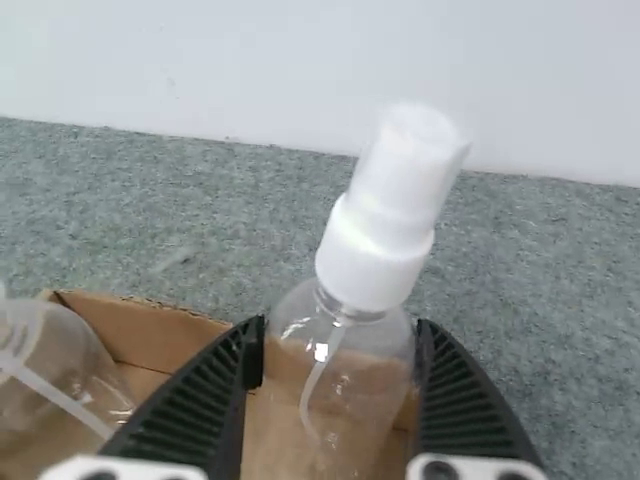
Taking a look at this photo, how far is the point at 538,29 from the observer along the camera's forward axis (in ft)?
0.735

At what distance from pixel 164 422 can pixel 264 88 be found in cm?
22.8

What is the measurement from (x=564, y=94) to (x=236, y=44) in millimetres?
184

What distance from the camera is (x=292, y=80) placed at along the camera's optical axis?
268 mm

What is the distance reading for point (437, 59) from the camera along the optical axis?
24.3cm

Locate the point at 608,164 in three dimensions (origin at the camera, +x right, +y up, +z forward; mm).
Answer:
(166, 45, 269)

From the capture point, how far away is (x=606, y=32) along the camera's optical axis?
0.220 m

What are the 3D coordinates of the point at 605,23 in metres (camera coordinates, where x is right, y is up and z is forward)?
(0.134, 0.105, 0.217)

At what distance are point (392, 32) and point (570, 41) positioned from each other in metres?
0.089

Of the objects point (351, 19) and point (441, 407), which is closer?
point (441, 407)

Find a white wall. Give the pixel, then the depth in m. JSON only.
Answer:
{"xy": [200, 60], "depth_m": 0.269}

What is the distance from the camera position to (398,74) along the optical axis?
0.829 feet

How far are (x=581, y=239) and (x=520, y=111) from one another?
0.078 metres

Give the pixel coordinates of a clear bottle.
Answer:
(345, 385)

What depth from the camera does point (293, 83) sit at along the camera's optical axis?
269 millimetres

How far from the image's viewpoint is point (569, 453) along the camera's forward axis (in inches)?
7.09

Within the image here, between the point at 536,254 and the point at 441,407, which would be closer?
the point at 441,407

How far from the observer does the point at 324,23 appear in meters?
0.240
